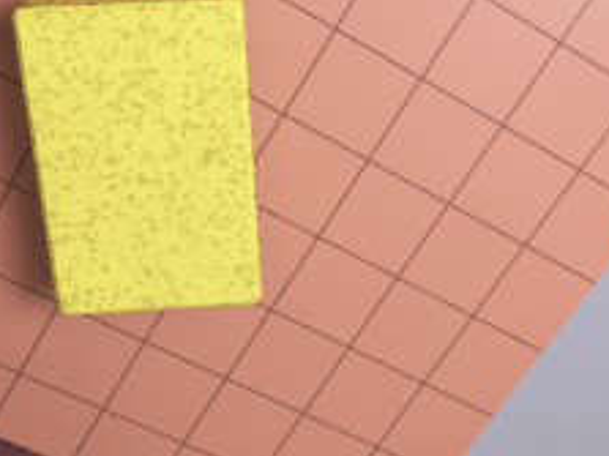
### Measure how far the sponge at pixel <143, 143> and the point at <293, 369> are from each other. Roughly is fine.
0.13 m

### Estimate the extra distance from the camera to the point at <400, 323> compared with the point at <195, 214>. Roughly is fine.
0.07 m

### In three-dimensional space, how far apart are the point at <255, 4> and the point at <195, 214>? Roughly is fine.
0.08 m

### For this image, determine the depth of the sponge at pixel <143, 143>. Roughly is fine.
0.35 m

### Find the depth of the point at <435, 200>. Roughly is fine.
0.40 m

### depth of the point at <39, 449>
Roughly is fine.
0.44 m

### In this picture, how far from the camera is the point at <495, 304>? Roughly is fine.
0.42 m

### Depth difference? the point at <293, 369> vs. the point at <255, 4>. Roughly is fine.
0.07 m

